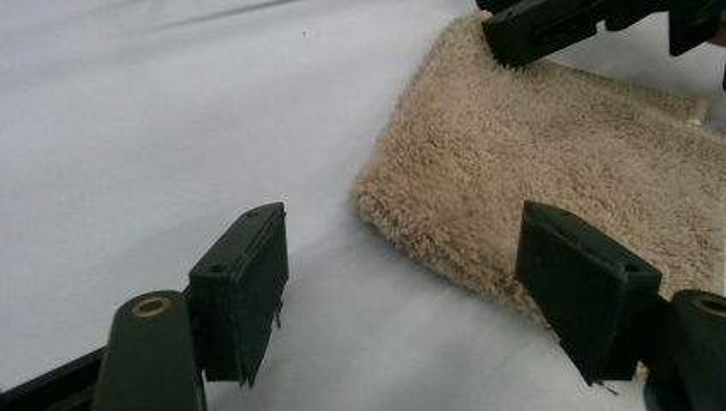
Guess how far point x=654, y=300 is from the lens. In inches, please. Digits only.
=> 2.6
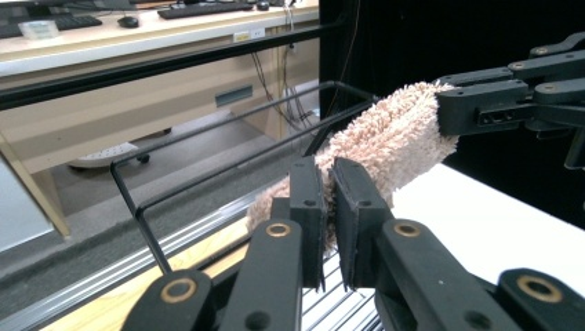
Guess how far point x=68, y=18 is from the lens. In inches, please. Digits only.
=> 48.2
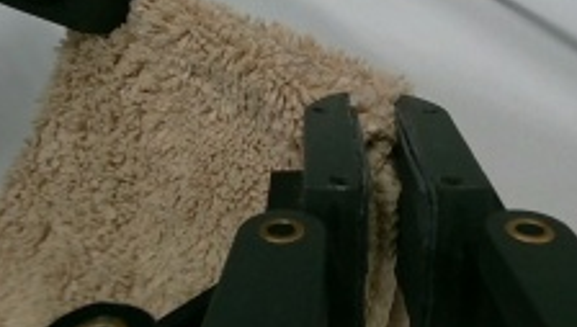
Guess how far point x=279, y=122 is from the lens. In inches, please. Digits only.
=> 5.0
